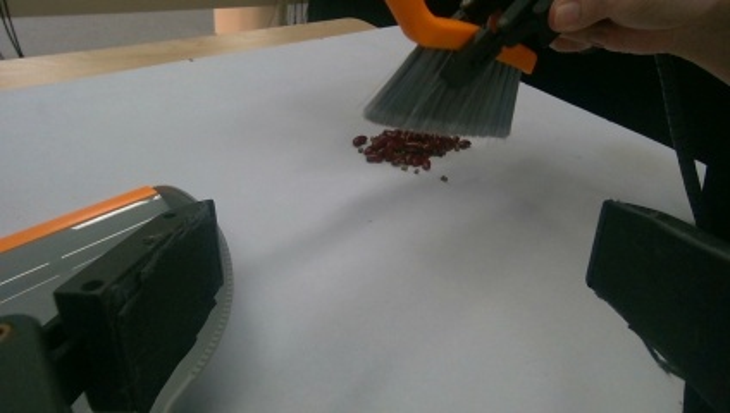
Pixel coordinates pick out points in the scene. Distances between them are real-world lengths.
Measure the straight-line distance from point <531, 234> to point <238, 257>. 22.1 cm
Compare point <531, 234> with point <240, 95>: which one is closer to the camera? Point <531, 234>
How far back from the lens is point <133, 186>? 25.0 cm
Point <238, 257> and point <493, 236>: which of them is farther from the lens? Point <493, 236>
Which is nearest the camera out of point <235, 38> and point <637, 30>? Point <637, 30>
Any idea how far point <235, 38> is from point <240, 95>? 19.1 cm
